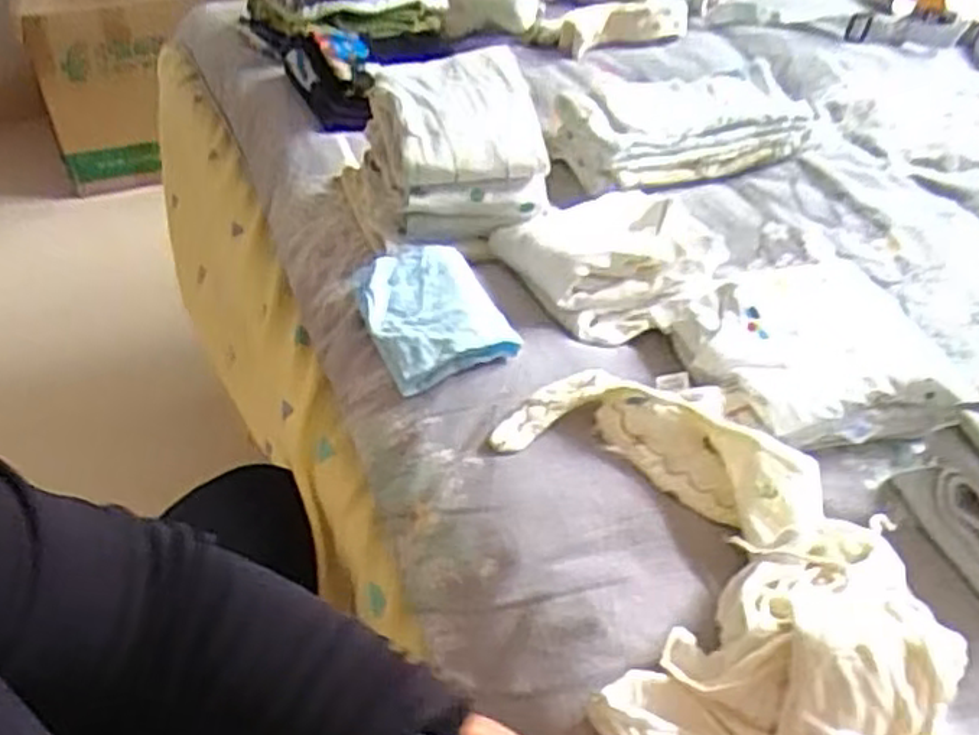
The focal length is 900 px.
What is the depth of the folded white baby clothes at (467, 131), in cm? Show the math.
Opposite edges: (456, 54), (455, 240)
Physical size ≈ 14.7 cm
Apparent size = √((456 - 455)² + (240 - 54)²) = 186 px
Depth = focal length · physical size / apparent size = 900 · 14.7 / 186 = 71.1 cm
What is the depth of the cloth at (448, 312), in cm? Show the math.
Opposite edges: (398, 247), (463, 371)
Physical size ≈ 10.2 cm
Apparent size = √((463 - 398)² + (371 - 247)²) = 140 px
Depth = focal length · physical size / apparent size = 900 · 10.2 / 140 = 65.6 cm
